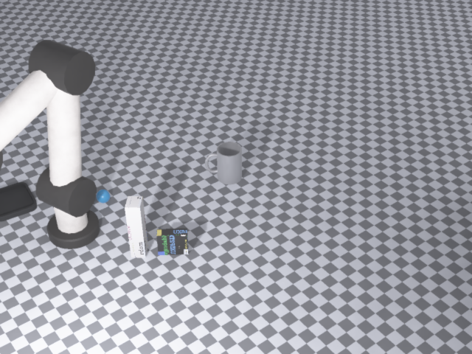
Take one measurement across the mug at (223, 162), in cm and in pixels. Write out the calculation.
Real size ≈ 12.0 cm
Edge pixels: (223, 143), (223, 183)
Size in the image = 183 - 143 = 40 px
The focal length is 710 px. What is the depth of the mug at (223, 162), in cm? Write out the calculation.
Depth = focal length * real size / size in the image = 710 * 12.0 / 40 = 213.0 cm
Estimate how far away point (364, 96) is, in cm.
254.0
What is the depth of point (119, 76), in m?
2.658
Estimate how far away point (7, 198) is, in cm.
210.2
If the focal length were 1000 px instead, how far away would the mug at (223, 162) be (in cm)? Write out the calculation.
Depth = focal length * real size / size in the image = 1000 * 12.0 / 40 = 300.0 cm
